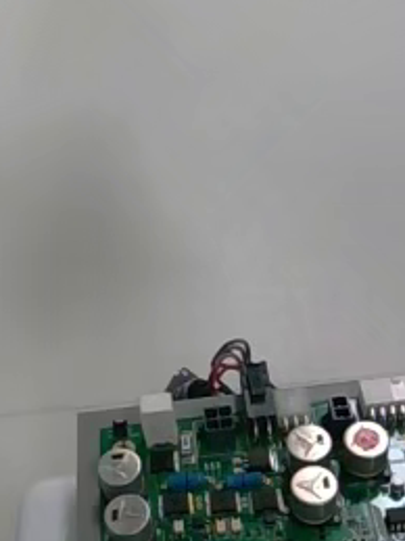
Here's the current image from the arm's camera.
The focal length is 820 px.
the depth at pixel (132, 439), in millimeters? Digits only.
349
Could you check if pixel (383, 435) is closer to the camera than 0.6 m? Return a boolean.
True
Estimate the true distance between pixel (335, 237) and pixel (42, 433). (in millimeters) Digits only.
278
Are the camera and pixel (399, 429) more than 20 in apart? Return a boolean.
False
